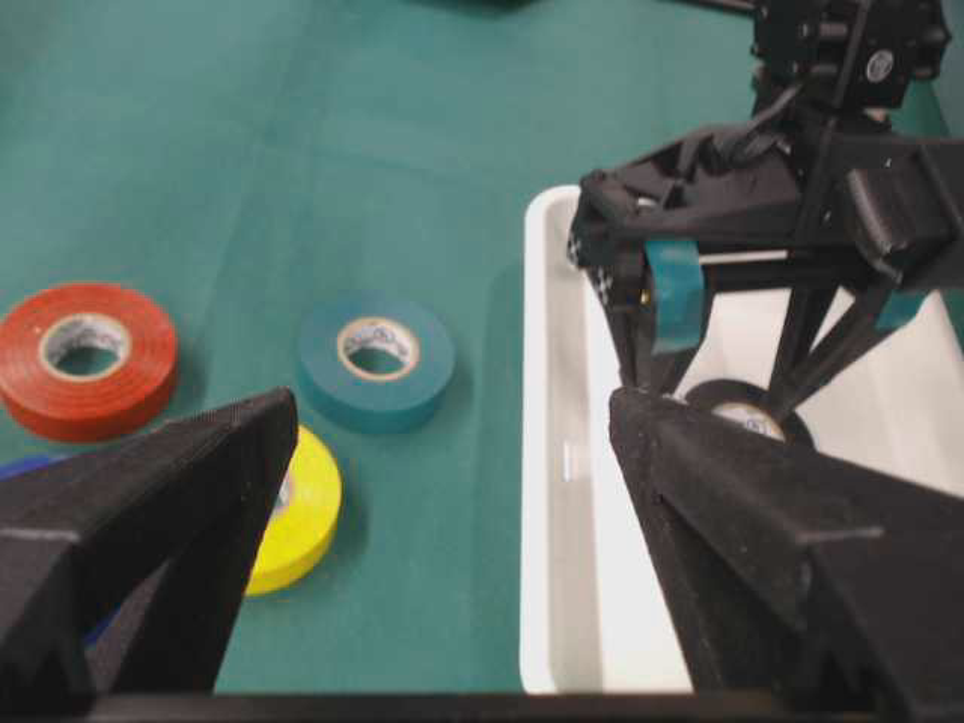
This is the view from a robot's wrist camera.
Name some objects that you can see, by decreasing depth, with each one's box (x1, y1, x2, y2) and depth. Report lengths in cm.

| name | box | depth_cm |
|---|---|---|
| blue tape roll | [300, 292, 455, 432] | 41.8 |
| white tray | [520, 187, 964, 693] | 39.2 |
| red tape roll | [0, 283, 178, 443] | 38.8 |
| yellow tape roll | [246, 426, 342, 595] | 37.3 |
| teal tape roll | [646, 238, 705, 354] | 32.5 |
| teal tape roll | [877, 292, 926, 331] | 32.5 |

